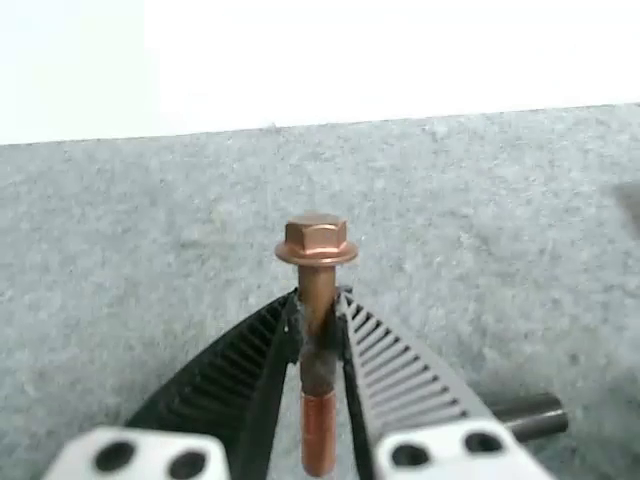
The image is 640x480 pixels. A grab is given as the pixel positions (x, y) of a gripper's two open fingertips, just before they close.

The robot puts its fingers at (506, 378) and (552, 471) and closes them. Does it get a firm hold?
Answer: Yes

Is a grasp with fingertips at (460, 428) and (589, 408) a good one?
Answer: Yes

